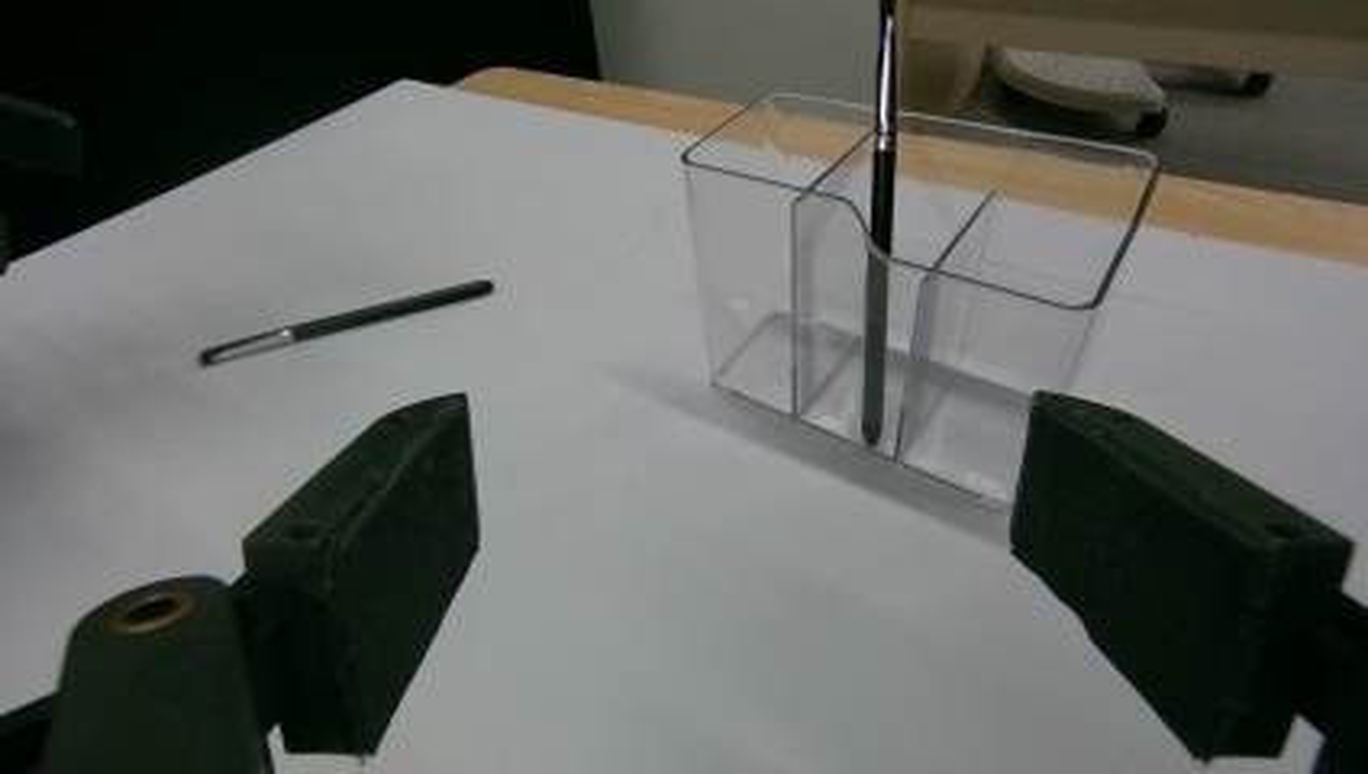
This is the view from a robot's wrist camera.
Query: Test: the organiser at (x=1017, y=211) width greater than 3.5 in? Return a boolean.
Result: True
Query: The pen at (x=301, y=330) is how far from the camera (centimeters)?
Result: 34.7 cm
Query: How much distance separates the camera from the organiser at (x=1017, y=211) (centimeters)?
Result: 22.6 cm
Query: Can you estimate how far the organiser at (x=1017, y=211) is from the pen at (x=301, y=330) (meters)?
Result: 0.323 m
